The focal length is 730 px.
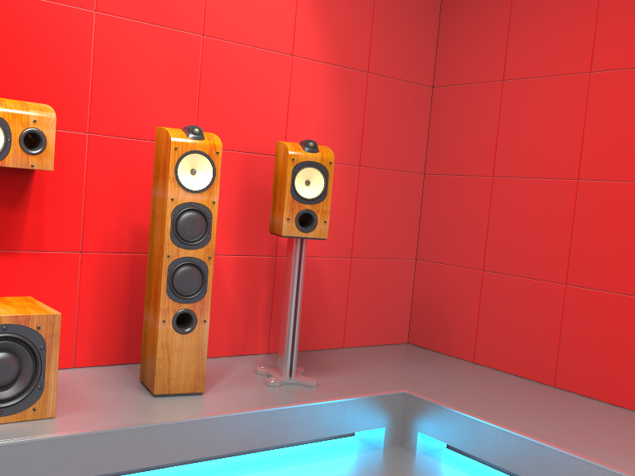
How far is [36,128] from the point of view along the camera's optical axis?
266 centimetres

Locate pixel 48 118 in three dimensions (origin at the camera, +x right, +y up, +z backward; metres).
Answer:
(-1.00, 0.45, -2.69)

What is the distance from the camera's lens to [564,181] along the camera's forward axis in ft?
11.5

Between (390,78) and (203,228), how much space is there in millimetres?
1713

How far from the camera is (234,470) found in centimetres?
275

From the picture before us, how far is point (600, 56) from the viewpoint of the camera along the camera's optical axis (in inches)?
134

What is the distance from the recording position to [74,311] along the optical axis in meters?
3.05

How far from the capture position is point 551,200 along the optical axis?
357 cm

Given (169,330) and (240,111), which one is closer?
(169,330)

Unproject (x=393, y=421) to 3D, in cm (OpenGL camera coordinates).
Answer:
(33, -80, -316)

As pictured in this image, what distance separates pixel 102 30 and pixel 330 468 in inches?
79.4

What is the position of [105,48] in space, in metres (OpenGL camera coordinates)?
(-0.89, 0.79, -3.03)

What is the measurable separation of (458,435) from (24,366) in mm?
1685

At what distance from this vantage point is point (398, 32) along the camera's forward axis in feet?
13.2

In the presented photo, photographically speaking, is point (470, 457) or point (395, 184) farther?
point (395, 184)

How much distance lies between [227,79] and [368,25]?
93 centimetres

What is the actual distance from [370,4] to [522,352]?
1.97 metres

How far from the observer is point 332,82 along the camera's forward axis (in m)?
3.77

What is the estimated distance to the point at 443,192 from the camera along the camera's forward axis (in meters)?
4.12

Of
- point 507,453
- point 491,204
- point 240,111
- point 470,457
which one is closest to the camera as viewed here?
point 507,453

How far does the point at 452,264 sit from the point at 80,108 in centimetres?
214

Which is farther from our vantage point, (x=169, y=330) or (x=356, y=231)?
(x=356, y=231)

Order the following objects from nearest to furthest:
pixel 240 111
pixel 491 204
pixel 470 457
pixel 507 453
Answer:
pixel 507 453 < pixel 470 457 < pixel 240 111 < pixel 491 204
